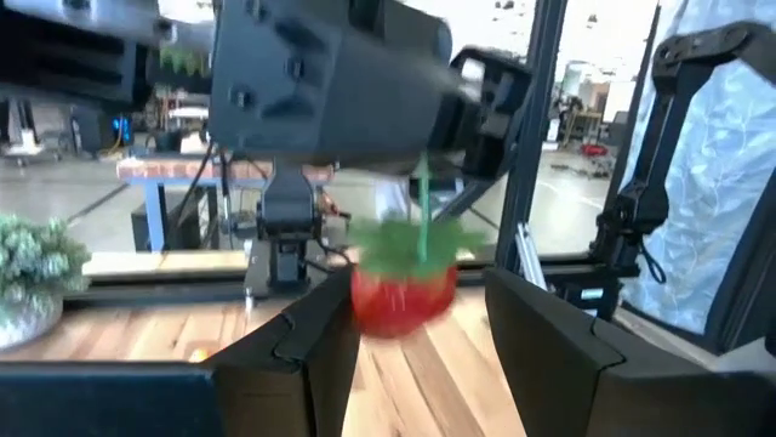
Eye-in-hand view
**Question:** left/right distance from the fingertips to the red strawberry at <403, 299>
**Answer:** left: 7 mm

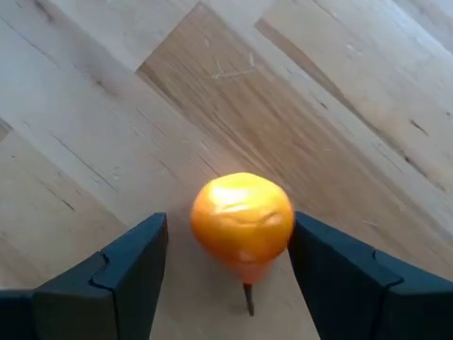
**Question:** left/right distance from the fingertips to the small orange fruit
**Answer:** right: 1 mm

